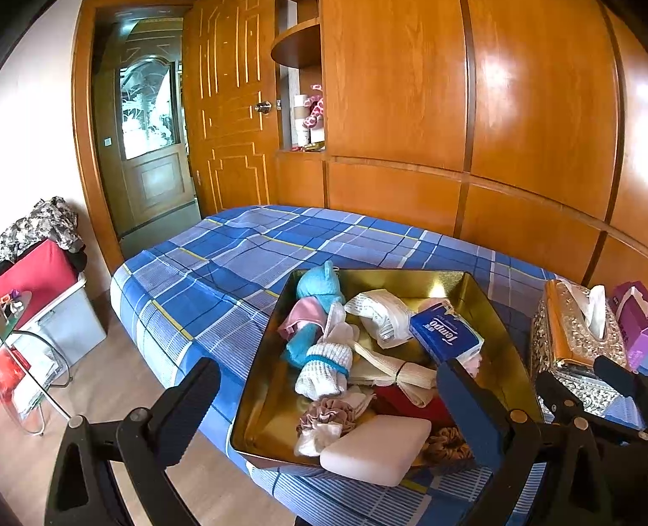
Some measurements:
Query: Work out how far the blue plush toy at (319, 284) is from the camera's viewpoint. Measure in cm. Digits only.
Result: 33.1
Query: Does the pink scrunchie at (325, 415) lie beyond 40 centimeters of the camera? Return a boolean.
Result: false
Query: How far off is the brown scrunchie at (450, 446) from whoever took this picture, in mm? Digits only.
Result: 158
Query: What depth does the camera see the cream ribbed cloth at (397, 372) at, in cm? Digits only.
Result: 21.8
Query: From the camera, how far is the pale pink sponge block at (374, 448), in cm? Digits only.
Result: 14.4
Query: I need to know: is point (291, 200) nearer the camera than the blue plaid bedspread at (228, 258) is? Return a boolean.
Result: false
